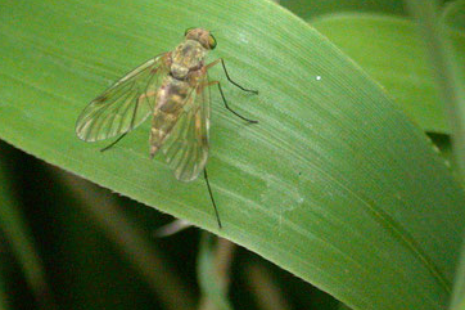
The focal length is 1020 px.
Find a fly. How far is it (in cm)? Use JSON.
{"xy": [167, 107], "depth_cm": 8.0}
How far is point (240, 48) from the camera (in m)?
0.072
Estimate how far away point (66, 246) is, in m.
0.102
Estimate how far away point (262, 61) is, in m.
0.071
